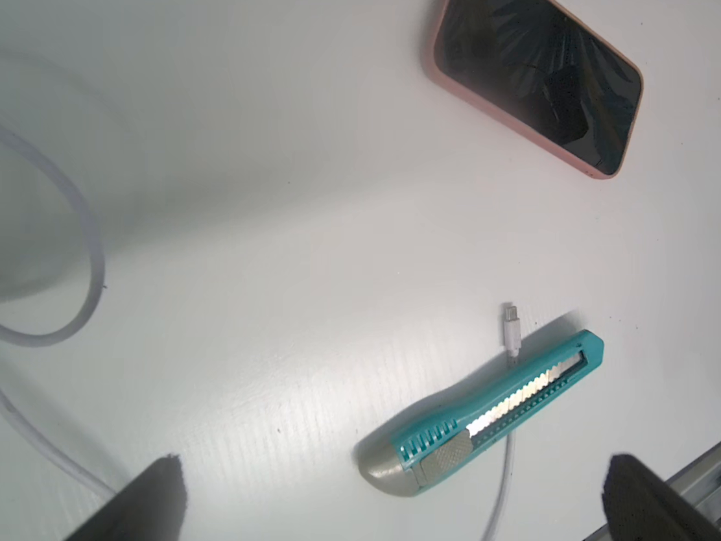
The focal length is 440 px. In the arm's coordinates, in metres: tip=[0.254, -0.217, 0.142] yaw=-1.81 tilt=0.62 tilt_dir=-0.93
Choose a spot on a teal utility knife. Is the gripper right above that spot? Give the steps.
Teal utility knife: at (408, 462)
Spot straight below the gripper: (285, 335)
Offset right in the image ≈ 0.060 m
Offset up in the image ≈ -0.065 m
Image right, in the arm's axes = (cos(yaw), sin(yaw)) = (cos(-1.81), sin(-1.81)) = (-0.237, -0.972)
Image up, in the arm's axes = (-sin(yaw), cos(yaw)) = (0.972, -0.237)
Move = offset right × image right + offset up × image up = 0.060 × (-0.237, -0.972) + (-0.065) × (0.972, -0.237) = (-0.077, -0.043) m
Target = tip + move = (0.254, -0.217) + (-0.077, -0.043) = (0.177, -0.260) m
Distance to move = √((-0.077)² + (-0.043)²) = 0.088 m
Lined up (within 0.02 m)? 0.088 ≥ 0.02, so no
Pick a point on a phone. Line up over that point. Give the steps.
Phone: at (512, 54)
Spot straight below the gripper: (285, 335)
Offset right in the image ≈ 0.124 m
Offset up in the image ≈ 0.139 m
Image right, in the arm's axes = (cos(yaw), sin(yaw)) = (cos(-1.81), sin(-1.81)) = (-0.237, -0.972)
Image up, in the arm's axes = (-sin(yaw), cos(yaw)) = (0.972, -0.237)
Move = offset right × image right + offset up × image up = 0.124 × (-0.237, -0.972) + 0.139 × (0.972, -0.237) = (0.106, -0.153) m
Target = tip + move = (0.254, -0.217) + (0.106, -0.153) = (0.360, -0.370) m
Distance to move = √(0.106² + (-0.153)²) = 0.186 m
Lined up already (within 0.02 m)? 0.186 ≥ 0.02, so no
